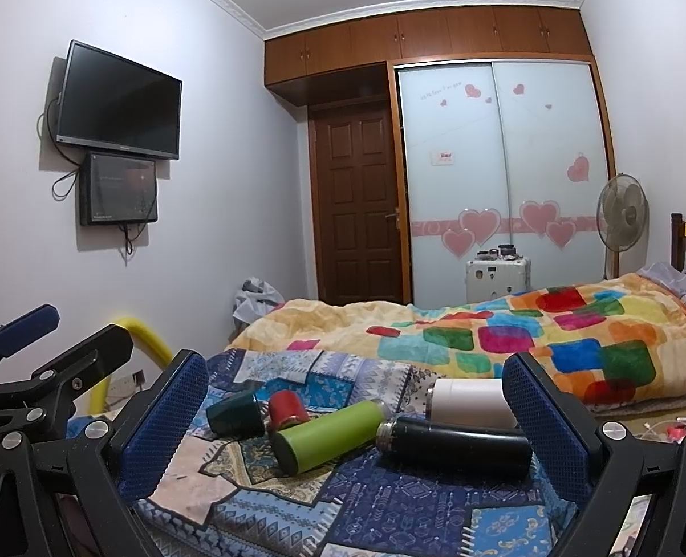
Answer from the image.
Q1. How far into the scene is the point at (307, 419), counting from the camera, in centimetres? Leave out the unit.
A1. 49.3

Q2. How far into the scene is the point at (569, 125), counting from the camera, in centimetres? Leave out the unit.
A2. 185.4

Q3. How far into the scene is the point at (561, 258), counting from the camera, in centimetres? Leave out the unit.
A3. 202.5

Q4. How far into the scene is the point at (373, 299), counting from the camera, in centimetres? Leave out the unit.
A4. 313.6

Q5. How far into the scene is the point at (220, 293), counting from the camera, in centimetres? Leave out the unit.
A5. 202.7

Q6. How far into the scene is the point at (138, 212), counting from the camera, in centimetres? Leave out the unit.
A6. 133.0

